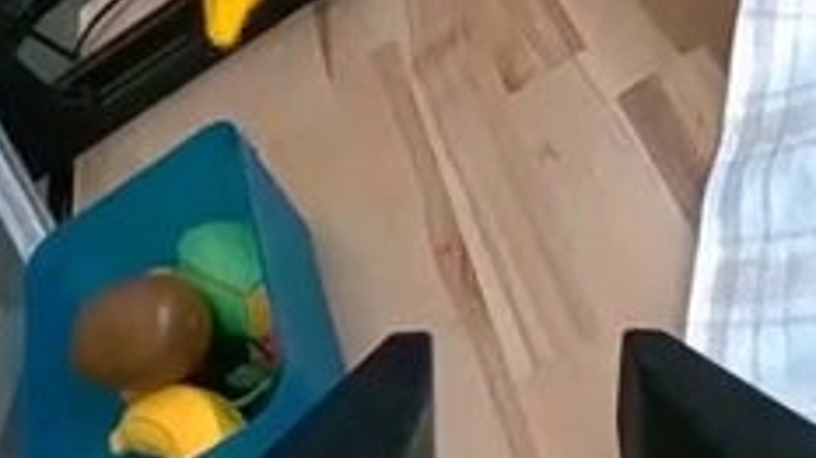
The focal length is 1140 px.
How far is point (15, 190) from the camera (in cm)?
66.1
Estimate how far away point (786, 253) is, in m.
0.409
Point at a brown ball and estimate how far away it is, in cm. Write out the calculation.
Position in the image: (148, 323)
Edge pixels: (73, 351), (213, 316)
Apparent size = sqrt((213 - 73)^2 + (351 - 316)^2) = 144 px
True size ≈ 6.1 cm
Distance from the camera = focal length * true size / apparent size = 1140 * 6.1 / 144 = 48.3 cm
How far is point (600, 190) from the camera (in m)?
0.480
